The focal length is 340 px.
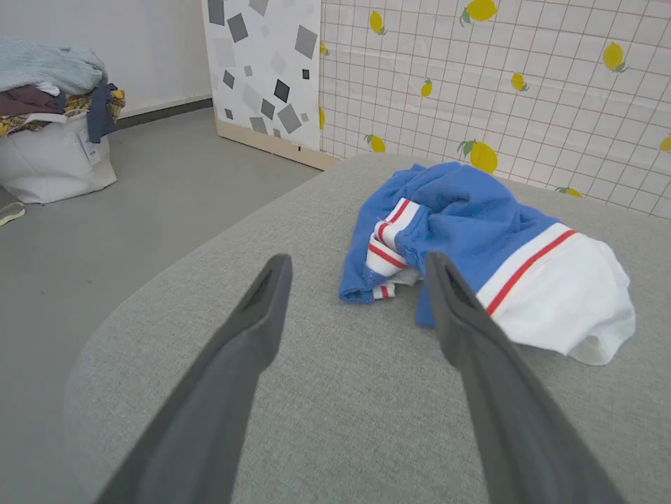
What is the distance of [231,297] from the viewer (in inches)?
11.28

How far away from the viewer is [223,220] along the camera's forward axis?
3.427ft

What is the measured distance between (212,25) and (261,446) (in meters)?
1.45

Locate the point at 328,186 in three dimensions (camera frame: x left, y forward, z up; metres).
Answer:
(0.009, 0.450, 0.088)

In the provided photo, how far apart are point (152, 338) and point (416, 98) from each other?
0.95 m

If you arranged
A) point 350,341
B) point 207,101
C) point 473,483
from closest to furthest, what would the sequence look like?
point 473,483, point 350,341, point 207,101

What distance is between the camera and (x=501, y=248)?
0.24 metres

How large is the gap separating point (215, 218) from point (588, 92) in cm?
104.6

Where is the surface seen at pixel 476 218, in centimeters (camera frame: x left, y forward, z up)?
(-10.9, 26.1, 2.6)

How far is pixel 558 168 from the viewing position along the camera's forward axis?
865 millimetres

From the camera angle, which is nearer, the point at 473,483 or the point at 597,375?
the point at 473,483

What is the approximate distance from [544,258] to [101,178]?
4.406 ft

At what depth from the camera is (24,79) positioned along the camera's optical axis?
886mm

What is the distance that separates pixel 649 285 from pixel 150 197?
4.158 ft

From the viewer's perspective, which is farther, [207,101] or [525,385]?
[207,101]

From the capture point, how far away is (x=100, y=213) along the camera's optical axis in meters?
1.07

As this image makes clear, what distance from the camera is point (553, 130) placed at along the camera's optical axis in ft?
2.72

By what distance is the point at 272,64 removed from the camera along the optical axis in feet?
3.86

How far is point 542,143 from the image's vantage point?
33.66 inches

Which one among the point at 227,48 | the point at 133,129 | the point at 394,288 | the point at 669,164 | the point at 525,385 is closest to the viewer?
the point at 525,385

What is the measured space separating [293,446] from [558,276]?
200mm

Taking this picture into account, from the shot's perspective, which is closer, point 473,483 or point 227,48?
point 473,483

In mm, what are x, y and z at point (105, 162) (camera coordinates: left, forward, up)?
(789, 1165, 310)
